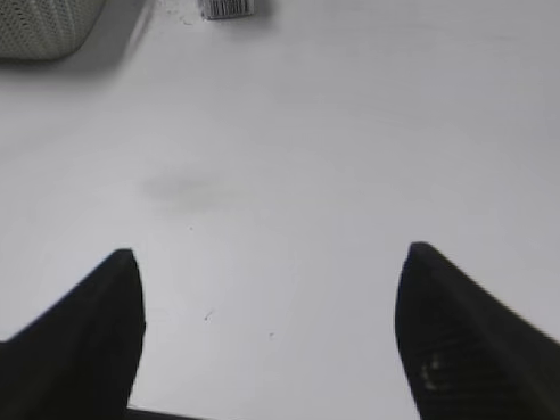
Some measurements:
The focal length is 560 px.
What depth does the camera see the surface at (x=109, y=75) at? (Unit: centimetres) 41.4 centimeters
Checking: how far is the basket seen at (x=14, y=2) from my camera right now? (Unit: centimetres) 35.1 centimeters
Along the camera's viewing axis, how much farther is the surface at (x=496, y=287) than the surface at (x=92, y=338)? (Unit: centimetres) 24.5 centimeters
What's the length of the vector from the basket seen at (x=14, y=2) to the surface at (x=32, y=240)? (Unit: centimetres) 15.2 centimeters
